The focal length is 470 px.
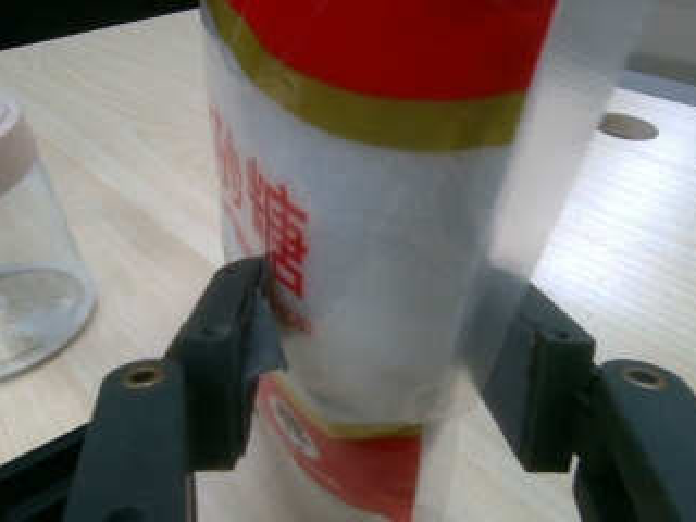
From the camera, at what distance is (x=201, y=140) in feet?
1.143

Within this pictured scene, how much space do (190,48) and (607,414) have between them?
0.552 meters

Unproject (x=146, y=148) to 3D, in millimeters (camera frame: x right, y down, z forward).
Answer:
(-148, -82, 338)

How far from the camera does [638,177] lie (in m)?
0.320

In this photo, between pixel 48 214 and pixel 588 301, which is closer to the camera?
pixel 48 214

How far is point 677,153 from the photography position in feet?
1.143

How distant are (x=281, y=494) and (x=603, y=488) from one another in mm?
114

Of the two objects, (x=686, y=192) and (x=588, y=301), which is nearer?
(x=588, y=301)

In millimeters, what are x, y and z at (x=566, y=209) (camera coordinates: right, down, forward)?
(129, -30, 289)

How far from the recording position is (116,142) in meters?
0.345

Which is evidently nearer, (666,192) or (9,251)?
(9,251)

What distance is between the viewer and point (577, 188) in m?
0.309

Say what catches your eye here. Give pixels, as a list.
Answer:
- pouch (381, 207)

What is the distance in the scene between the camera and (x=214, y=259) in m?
0.246

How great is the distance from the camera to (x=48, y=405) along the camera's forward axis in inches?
6.95

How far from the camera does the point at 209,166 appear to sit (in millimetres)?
321
